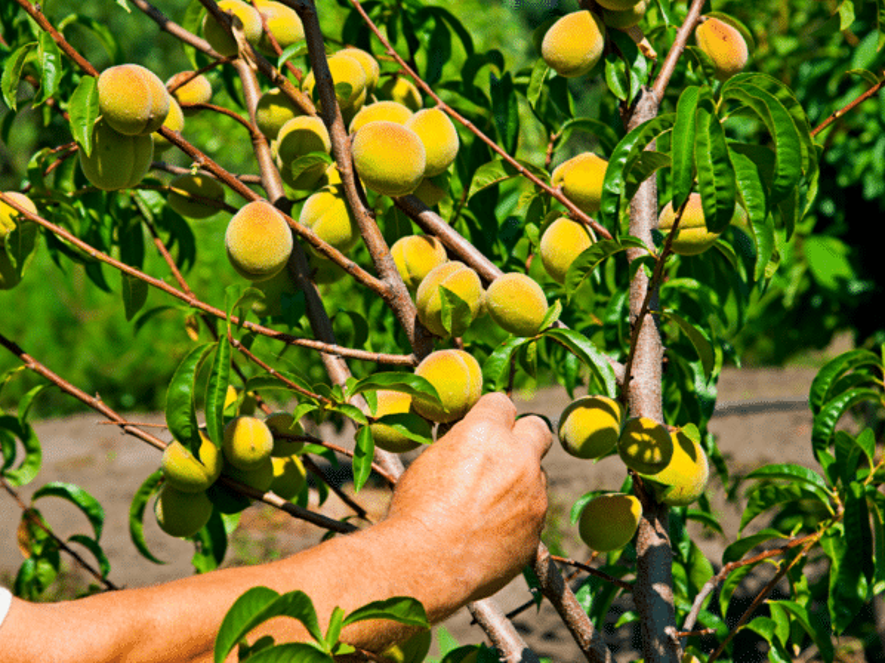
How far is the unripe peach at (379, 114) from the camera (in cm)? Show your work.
Edges: (350, 122), (413, 112)
Actual span ≈ 5.0 cm
Span in pixels = √((413 - 350)² + (122 - 112)²) = 64 px
Focal length ≈ 3890 px
Depth = focal length · actual span / span in pixels = 3890 · 5.0 / 64 = 303.9 cm
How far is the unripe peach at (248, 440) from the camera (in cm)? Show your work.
Edges: (246, 416), (246, 471)
Actual span ≈ 4.2 cm
Span in pixels = 471 - 416 = 55 px
Depth = focal length · actual span / span in pixels = 3890 · 4.2 / 55 = 297.1 cm
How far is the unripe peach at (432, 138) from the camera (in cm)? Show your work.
Edges: (422, 109), (444, 171)
Actual span ≈ 5.1 cm
Span in pixels = √((444 - 422)² + (171 - 109)²) = 66 px
Depth = focal length · actual span / span in pixels = 3890 · 5.1 / 66 = 300.6 cm
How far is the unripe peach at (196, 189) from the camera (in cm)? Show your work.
Edges: (167, 196), (224, 196)
Actual span ≈ 4.6 cm
Span in pixels = 224 - 167 = 57 px
Depth = focal length · actual span / span in pixels = 3890 · 4.6 / 57 = 313.9 cm
